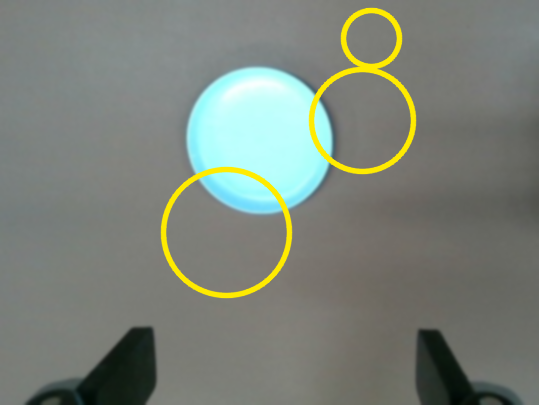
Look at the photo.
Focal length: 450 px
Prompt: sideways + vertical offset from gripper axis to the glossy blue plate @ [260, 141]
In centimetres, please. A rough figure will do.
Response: Left by 6 cm; up by 8 cm

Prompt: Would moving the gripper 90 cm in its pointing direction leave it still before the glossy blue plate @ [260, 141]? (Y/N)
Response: N

